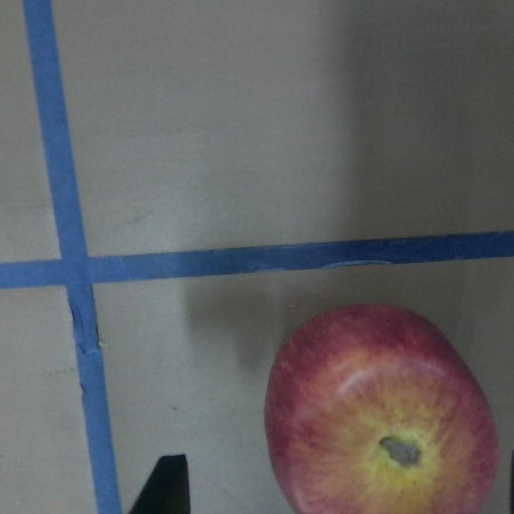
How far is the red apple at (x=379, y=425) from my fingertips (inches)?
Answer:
0.8 inches
